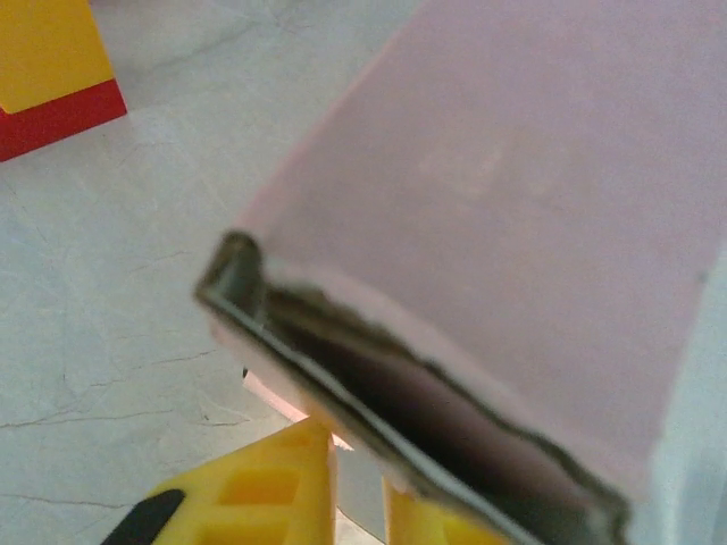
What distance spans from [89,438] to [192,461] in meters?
0.030

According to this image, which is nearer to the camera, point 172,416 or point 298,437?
point 298,437

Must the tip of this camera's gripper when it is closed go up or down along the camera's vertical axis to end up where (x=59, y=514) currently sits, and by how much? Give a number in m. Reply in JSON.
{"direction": "down", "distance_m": 0.032}

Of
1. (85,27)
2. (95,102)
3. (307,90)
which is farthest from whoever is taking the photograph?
(307,90)

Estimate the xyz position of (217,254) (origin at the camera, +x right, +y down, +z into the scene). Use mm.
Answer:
(-48, -7, 153)

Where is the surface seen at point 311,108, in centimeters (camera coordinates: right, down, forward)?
(-1.8, -6.6, 17.8)

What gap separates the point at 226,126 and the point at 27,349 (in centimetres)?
9.8

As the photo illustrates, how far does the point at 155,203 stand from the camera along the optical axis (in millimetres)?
151

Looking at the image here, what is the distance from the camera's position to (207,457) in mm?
136

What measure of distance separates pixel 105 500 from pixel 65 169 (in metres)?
0.104

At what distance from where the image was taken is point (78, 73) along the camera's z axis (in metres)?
0.129

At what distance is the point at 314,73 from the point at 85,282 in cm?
11.7

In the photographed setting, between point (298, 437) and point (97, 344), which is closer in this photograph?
point (298, 437)

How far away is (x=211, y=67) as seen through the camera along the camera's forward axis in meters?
0.171

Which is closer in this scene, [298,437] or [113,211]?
[298,437]

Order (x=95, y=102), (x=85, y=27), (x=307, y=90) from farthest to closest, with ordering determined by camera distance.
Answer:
1. (x=307, y=90)
2. (x=95, y=102)
3. (x=85, y=27)

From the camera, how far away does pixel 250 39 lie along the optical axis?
0.179 meters

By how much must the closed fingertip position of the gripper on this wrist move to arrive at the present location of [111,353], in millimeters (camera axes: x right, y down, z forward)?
(-76, -11, 43)

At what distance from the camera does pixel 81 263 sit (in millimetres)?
140

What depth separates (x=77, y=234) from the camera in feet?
0.467

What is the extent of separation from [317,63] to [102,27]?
81mm

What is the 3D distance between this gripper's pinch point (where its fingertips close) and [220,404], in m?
0.065

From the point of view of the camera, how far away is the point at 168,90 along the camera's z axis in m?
0.164

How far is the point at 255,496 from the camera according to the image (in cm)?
7.2

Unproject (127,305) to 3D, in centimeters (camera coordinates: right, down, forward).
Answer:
(-7.3, 1.0, 14.1)

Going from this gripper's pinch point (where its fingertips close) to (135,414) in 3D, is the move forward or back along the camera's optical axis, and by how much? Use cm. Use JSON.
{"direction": "forward", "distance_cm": 4.1}
